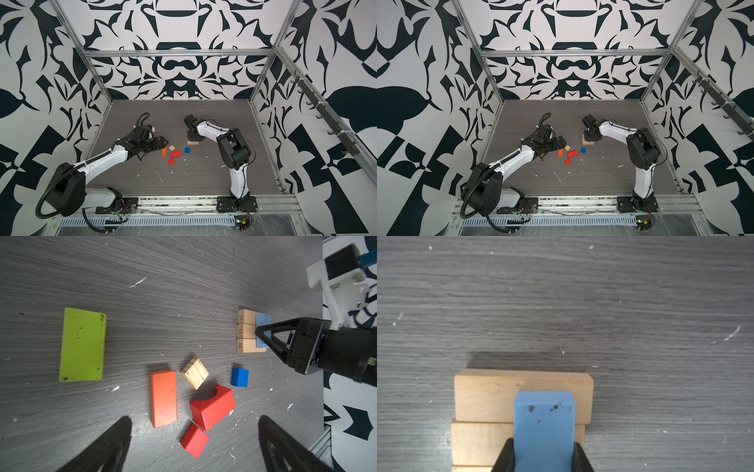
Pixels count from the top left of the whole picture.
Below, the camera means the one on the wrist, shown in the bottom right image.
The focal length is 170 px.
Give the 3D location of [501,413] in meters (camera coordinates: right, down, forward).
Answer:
(-0.035, 0.030, 0.091)

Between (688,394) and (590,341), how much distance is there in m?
0.071

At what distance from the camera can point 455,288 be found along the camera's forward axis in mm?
91

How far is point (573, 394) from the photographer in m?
0.091

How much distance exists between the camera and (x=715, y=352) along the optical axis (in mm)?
112

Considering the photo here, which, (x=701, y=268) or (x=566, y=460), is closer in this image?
(x=566, y=460)

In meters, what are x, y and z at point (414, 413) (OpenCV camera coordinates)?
(-0.094, 0.034, 0.100)

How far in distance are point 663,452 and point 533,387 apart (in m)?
0.098

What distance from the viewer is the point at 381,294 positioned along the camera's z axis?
0.286ft

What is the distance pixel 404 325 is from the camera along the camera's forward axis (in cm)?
9.1

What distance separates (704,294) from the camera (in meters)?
0.106

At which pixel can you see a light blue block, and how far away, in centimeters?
(543, 437), 7.7 centimeters

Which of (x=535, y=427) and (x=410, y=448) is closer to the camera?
(x=535, y=427)

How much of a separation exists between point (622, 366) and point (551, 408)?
5.4 cm

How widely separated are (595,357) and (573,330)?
0.067 feet

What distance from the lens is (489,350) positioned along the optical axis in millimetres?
98

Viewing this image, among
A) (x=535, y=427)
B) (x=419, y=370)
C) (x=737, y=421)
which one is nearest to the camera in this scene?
(x=535, y=427)

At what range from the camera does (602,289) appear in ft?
0.326
